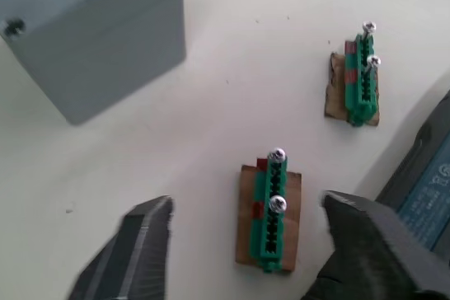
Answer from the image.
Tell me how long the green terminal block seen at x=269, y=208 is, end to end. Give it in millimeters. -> 49 mm
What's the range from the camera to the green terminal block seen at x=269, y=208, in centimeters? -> 12.8 cm
